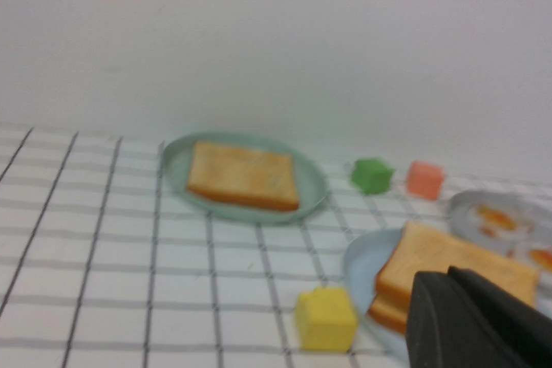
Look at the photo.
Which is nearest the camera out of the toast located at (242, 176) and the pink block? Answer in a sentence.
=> The toast sits closer.
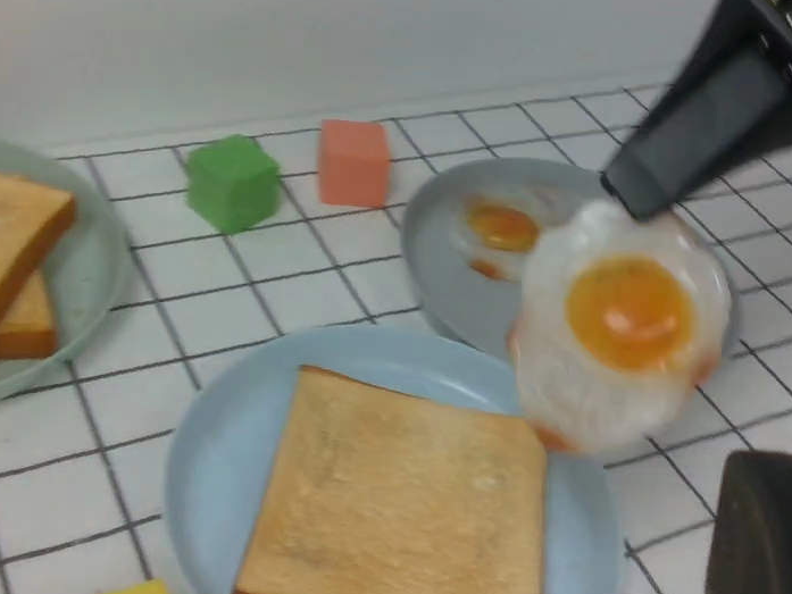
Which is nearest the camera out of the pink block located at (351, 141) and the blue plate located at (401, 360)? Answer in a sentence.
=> The blue plate sits closer.
